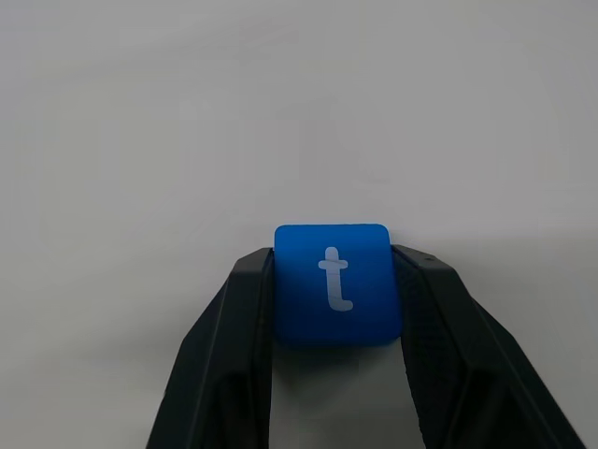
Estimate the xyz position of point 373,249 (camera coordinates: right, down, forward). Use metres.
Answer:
(0.020, 0.007, 0.094)

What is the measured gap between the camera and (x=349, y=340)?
8.4cm

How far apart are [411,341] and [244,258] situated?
42 mm

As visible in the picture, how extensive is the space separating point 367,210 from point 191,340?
0.243ft

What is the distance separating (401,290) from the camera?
0.087m

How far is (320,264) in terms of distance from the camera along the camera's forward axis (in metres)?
0.093

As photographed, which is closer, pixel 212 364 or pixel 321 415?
pixel 212 364

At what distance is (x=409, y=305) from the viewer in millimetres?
81

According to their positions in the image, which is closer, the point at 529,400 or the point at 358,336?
the point at 529,400

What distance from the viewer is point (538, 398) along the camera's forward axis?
0.187 feet

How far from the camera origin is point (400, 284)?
0.288 ft

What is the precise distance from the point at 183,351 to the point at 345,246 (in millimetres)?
48

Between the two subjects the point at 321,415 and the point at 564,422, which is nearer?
the point at 564,422

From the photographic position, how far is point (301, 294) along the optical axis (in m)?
0.089

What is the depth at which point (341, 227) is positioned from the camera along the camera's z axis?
0.319ft

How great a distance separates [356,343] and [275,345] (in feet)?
0.091

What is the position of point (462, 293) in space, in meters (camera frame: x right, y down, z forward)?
(0.032, 0.013, 0.069)

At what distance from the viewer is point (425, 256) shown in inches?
3.43

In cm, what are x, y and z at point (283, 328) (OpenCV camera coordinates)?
(-0.2, 2.5, 8.7)

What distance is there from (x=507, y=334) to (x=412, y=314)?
0.76 inches
